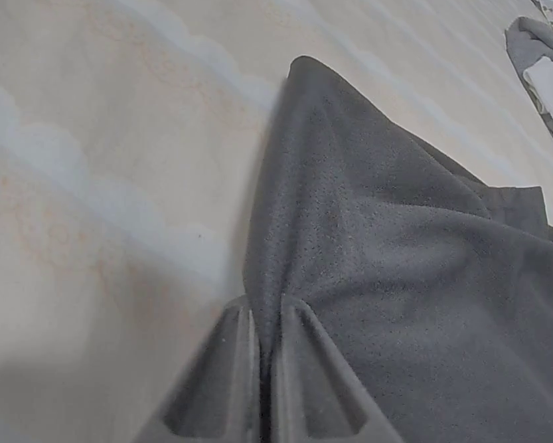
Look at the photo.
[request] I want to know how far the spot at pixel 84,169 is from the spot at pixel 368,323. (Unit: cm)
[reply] Approximately 10.7cm
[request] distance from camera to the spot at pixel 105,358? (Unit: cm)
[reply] Approximately 8.8cm
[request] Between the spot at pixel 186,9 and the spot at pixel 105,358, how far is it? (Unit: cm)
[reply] Approximately 14.0cm
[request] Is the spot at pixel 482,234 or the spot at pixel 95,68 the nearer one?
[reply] The spot at pixel 95,68
